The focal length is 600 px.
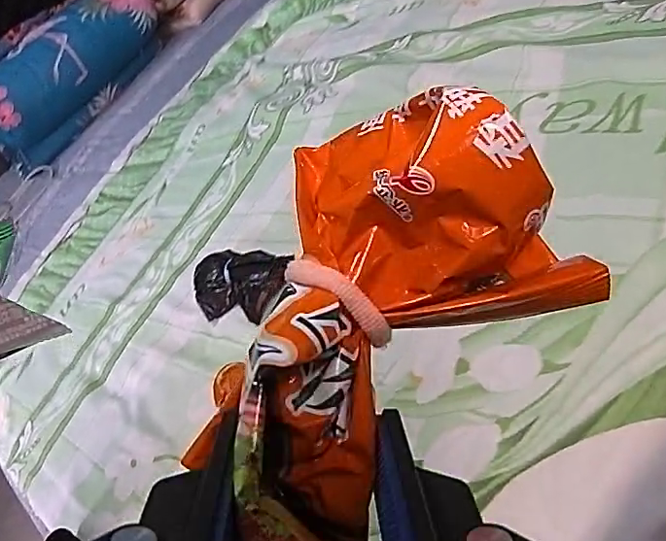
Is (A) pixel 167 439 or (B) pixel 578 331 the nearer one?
(B) pixel 578 331

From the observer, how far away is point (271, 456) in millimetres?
109

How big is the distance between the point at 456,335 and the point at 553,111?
256 mm

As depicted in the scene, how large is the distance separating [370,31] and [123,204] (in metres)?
0.527

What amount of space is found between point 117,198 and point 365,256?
1.036 meters

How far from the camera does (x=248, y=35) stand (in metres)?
1.294

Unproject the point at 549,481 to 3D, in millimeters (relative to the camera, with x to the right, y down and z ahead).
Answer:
(127, 122, 318)

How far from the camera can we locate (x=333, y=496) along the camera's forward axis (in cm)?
11.2

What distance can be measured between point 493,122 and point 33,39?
1.769m

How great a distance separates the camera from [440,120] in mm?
120

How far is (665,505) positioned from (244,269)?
448 mm

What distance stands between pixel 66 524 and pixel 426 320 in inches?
21.13

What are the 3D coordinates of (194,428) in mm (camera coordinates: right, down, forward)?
(-123, 142, 514)

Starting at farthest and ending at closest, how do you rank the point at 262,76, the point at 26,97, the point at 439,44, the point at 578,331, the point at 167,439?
the point at 26,97
the point at 262,76
the point at 439,44
the point at 167,439
the point at 578,331

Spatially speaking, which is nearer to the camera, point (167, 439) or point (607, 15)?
point (167, 439)

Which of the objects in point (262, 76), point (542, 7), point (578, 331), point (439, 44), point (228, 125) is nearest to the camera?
point (578, 331)

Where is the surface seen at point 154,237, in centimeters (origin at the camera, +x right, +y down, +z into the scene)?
(-26.4, -4.9, 85.8)

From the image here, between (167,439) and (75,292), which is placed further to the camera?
(75,292)

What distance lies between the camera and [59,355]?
2.503 feet

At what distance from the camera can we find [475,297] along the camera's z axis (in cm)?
12.3

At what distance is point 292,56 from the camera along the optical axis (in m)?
1.032

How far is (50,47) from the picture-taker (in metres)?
1.489

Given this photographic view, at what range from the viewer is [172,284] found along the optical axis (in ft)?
2.386
